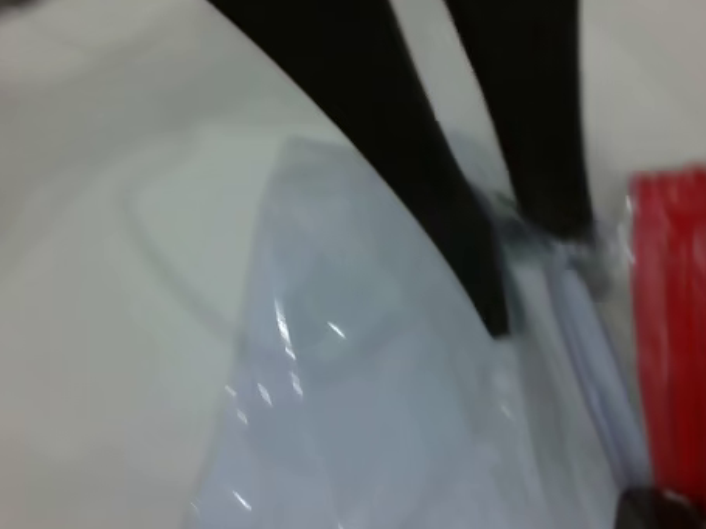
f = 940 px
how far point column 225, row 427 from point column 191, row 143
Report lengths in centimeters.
11.9
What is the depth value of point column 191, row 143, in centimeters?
36.5
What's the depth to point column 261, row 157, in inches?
13.9
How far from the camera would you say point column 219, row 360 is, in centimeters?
32.0
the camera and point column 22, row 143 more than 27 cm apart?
yes
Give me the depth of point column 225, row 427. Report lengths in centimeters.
30.4
